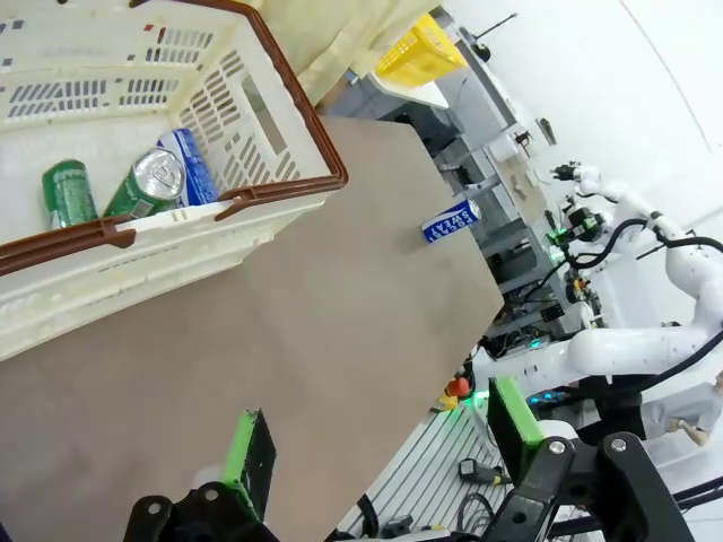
What distance separates the spot at pixel <435, 516> from the camera? Tell me briefly.
Answer:
It's roughly 78.6 centimeters from the lens.
Find the distance between the basket at <270, 125> and the camera. Tell me briefly.
Answer:
It's about 41.0 centimeters away.
Roughly how far is the basket at <270, 125> from the spot at pixel <528, 108> in the actual scene? Tell me briefly.
Answer:
Around 439.6 centimeters.
The spot at pixel <61, 331> from the spot at pixel <480, 321>, distance? Tell me briefly.
Answer:
I get 89.2 centimeters.
Give the range difference of the spot at pixel <548, 387> relative to the spot at pixel <218, 45>. Tell me briefly.
Answer:
Something like 55.2 centimeters.
Compute the depth of the spot at pixel <528, 108> in camera coordinates. Tell me briefly.
Answer:
It's 394.9 centimeters away.
Which is nearer to the camera, would you say: the spot at pixel <480, 321> or the spot at pixel <61, 331>? Tell me briefly.
Answer:
The spot at pixel <61, 331>.
